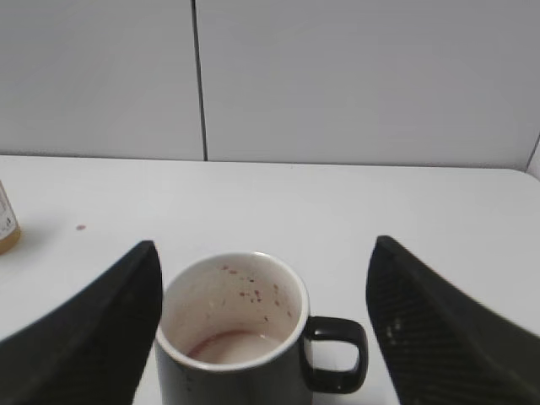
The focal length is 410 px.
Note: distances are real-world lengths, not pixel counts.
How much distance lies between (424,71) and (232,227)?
0.838 ft

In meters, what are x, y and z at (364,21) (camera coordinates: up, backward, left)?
(0.162, -0.407, -0.090)

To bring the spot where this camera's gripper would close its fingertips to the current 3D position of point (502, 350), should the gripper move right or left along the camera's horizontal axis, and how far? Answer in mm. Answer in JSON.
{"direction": "right", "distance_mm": 39}

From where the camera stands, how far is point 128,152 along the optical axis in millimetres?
509

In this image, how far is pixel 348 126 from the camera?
473 millimetres

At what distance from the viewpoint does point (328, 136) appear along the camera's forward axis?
48.1 centimetres

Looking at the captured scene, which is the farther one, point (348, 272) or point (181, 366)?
point (348, 272)

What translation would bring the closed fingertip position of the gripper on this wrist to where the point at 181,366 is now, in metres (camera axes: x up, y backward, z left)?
(-0.054, -0.064, 0.039)

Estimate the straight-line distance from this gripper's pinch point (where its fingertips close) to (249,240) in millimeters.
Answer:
263

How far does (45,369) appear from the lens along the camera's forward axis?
64 mm

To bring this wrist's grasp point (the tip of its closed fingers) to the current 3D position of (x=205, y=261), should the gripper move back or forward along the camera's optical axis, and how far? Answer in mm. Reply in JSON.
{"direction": "forward", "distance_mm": 118}

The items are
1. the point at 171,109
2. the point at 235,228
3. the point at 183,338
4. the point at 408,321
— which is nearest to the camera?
the point at 408,321

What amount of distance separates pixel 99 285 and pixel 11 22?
0.448 metres

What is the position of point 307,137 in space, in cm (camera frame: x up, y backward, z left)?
(5.9, -48.3, -4.2)

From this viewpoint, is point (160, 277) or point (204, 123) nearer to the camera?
point (160, 277)

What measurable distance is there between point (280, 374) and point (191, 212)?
9.81 inches

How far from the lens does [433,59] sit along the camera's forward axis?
0.425 m

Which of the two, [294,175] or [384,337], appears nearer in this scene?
[384,337]

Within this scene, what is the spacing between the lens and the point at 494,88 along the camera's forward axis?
0.439 metres

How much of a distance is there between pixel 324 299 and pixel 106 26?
0.341 m

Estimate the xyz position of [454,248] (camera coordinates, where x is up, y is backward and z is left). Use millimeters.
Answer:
(-55, -373, -163)

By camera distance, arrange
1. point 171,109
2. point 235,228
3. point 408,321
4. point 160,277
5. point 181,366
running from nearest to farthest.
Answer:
point 408,321, point 160,277, point 181,366, point 235,228, point 171,109

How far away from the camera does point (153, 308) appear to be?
11.1 centimetres

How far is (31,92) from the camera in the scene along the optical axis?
471 mm

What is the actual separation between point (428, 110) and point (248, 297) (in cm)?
31.0

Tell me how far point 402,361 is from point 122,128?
456mm

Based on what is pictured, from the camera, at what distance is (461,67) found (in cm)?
42.8
